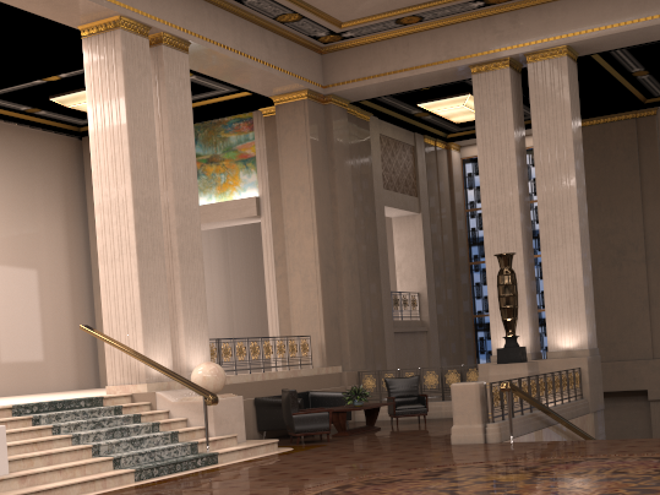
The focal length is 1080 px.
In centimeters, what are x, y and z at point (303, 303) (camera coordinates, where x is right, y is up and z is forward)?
(-52, -107, 2062)

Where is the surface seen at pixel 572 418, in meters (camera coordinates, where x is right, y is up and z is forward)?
(3.91, -2.77, 17.46)

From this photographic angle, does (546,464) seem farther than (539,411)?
No

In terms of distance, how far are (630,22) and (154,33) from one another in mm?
7940

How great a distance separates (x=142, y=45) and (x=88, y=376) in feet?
29.6

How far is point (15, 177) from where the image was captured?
70.5 ft

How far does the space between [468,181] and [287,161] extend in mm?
8119

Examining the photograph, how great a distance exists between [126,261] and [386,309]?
8778 millimetres

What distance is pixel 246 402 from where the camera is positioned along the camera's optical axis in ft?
56.7

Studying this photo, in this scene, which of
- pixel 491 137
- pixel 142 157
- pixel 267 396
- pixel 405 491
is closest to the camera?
pixel 405 491

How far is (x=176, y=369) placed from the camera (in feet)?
53.2

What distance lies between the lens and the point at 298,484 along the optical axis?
10884mm

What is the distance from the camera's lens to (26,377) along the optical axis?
20986 millimetres

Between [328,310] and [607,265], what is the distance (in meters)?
8.09

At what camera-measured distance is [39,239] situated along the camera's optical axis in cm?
2190

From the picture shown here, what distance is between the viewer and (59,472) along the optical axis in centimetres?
1148

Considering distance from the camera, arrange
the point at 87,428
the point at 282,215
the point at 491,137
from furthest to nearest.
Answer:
the point at 282,215 → the point at 491,137 → the point at 87,428

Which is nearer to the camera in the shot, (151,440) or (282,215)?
(151,440)

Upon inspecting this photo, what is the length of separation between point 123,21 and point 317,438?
6.98 metres

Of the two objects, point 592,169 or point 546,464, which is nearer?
point 546,464

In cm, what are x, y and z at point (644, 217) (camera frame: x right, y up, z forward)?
(715, 64, 2523)

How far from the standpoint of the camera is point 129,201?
15.5 meters

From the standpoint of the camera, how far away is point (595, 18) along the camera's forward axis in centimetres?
1903
